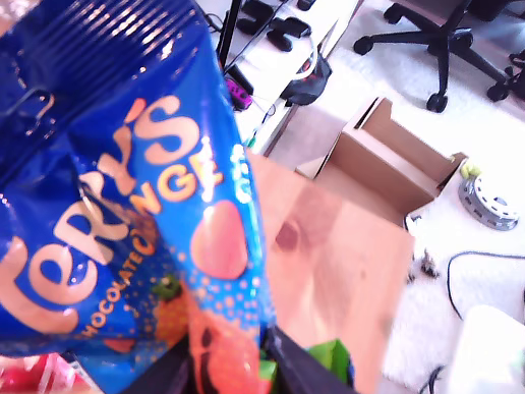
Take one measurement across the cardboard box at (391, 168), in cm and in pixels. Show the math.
True size ≈ 32.7 cm
Opposite edges: (341, 132), (432, 198)
Apparent size = √((432 − 341)² + (198 − 132)²) = 112 px
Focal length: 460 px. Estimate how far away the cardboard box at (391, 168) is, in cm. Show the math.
Distance = focal length × true size / apparent size = 460 × 32.7 / 112 = 134.3 cm
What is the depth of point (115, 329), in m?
0.115
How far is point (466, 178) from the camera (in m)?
1.547
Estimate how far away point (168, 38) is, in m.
0.124
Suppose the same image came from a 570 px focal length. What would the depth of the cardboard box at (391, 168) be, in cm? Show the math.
Distance = focal length × true size / apparent size = 570 × 32.7 / 112 = 166.4 cm
